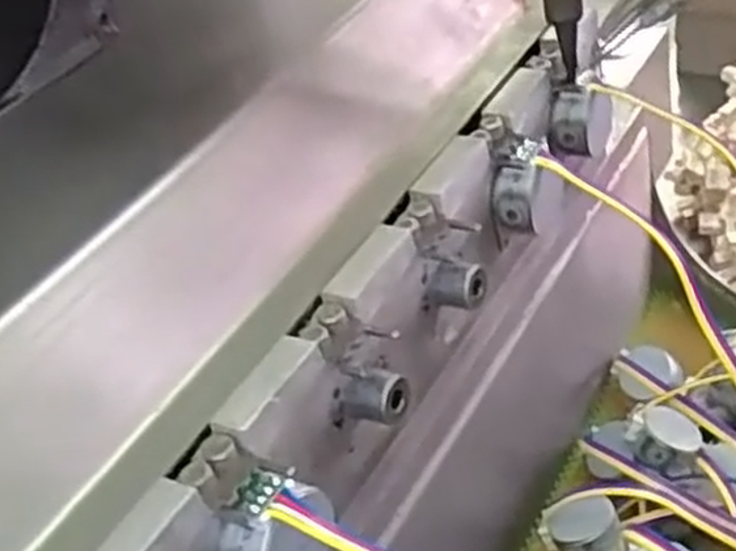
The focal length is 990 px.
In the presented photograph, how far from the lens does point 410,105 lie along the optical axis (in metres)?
0.30

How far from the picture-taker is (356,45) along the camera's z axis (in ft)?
1.01

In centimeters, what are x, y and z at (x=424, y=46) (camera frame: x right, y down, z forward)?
(2.0, -7.3, 32.1)

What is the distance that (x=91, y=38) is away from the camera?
32.5 cm

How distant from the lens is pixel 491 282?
309 mm

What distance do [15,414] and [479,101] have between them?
6.45 inches

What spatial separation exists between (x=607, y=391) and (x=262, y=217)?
206mm

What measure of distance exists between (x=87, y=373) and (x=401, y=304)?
79mm

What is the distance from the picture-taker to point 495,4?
0.34 metres

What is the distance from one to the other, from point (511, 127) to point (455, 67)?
3.5cm

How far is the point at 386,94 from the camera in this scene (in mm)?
304

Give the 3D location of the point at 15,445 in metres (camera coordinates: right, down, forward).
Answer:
(-0.071, 0.036, 0.214)

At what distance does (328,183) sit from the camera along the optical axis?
0.916ft

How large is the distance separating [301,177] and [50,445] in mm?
99

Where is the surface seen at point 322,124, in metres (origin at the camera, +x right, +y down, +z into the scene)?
(-0.011, -0.042, 0.288)

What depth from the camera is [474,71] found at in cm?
32.1

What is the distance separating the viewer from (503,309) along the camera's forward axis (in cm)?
31.6
